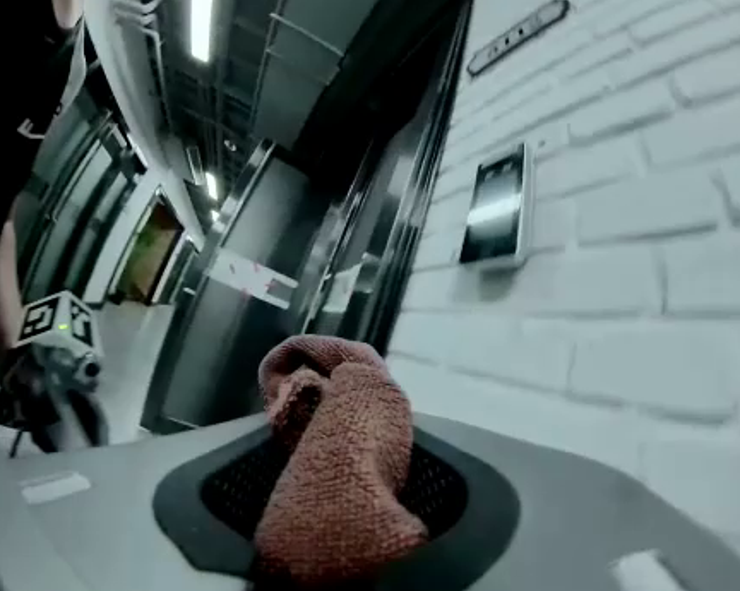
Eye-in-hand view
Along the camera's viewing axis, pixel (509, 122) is 15 inches out.
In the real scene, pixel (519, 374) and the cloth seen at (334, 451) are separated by 8 inches, point to point.
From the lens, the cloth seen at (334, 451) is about 3 inches away.
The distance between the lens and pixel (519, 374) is 8 inches.
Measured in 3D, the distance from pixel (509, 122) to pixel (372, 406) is 20 inches.
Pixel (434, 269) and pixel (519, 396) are 9 inches apart.
